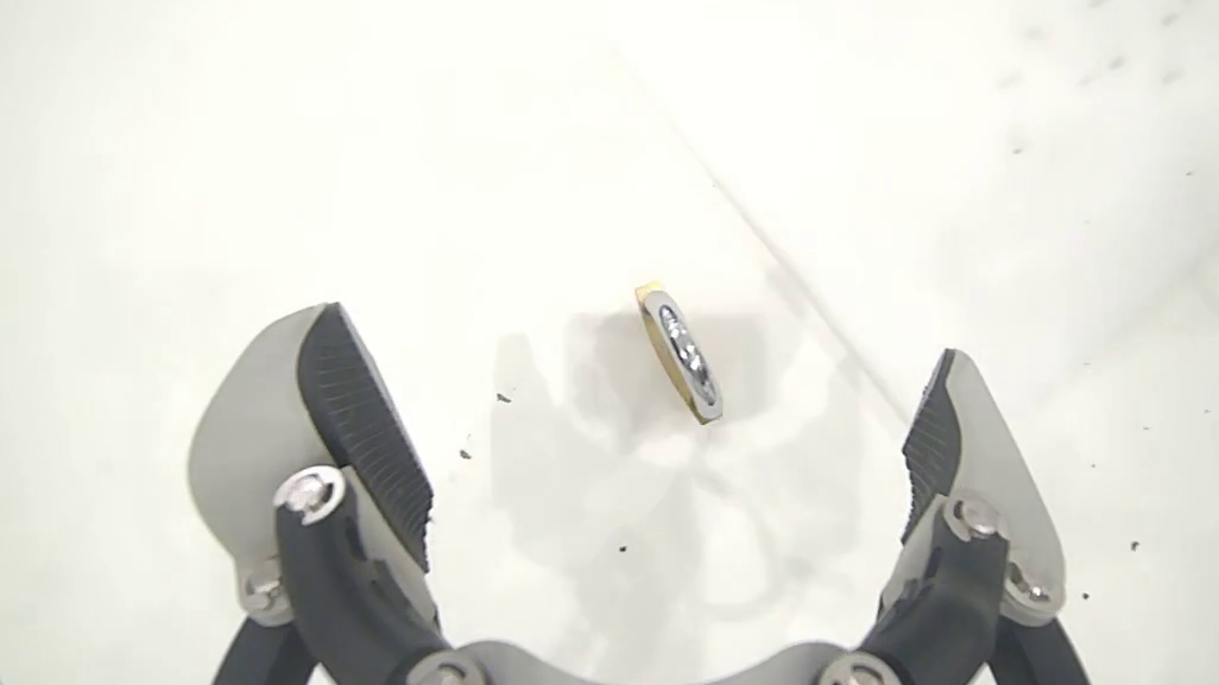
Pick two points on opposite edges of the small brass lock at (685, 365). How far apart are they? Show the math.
Real size ≈ 5.1 cm
Opposite edges: (645, 285), (713, 420)
Apparent size = √((713 − 645)² + (420 − 285)²) = 151 px
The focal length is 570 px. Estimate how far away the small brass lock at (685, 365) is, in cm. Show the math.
Depth = focal length × real size ÷ apparent size = 570 × 5.1 ÷ 151 = 19.3 cm
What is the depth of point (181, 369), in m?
0.193
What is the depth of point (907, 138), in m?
0.200
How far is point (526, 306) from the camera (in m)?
0.197
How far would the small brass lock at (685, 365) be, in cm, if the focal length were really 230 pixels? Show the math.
Depth = focal length × real size ÷ apparent size = 230 × 5.1 ÷ 151 = 7.8 cm
